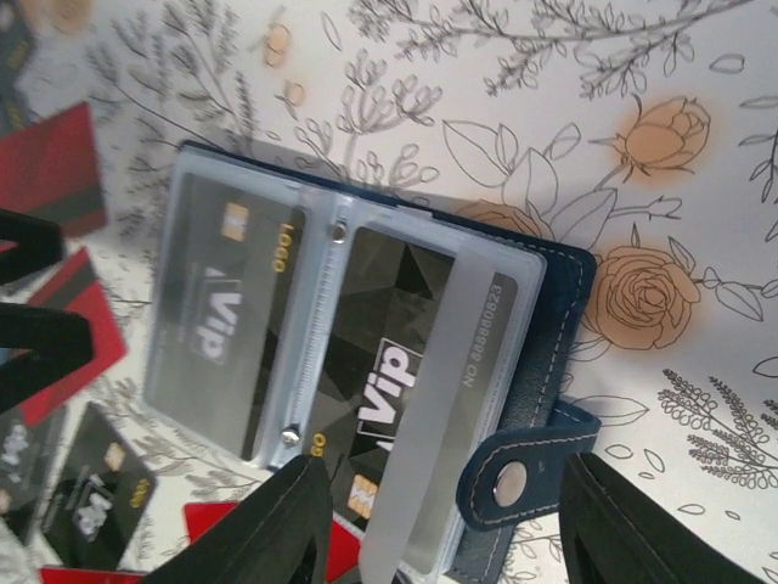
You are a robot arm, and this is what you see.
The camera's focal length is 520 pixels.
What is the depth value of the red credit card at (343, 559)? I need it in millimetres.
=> 175 mm
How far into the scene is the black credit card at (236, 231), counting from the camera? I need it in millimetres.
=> 167 mm
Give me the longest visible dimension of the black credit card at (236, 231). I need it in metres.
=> 0.083 m
